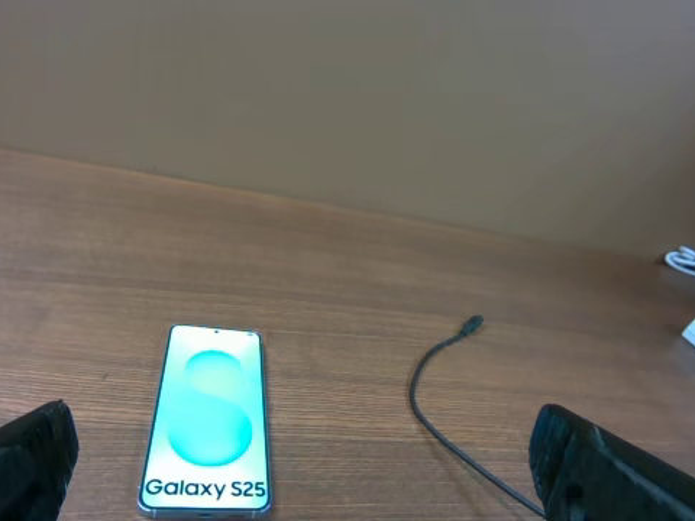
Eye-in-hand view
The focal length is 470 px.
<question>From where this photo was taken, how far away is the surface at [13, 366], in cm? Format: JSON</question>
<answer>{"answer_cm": 27.9}</answer>
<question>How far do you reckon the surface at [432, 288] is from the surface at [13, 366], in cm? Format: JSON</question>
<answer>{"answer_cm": 39.1}</answer>
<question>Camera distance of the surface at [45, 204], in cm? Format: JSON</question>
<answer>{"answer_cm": 44.4}</answer>
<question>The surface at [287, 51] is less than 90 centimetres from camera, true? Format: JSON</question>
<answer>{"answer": true}</answer>
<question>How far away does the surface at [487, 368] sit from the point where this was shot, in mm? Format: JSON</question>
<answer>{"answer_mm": 430}</answer>
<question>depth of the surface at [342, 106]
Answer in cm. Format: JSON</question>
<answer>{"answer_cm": 58.1}</answer>
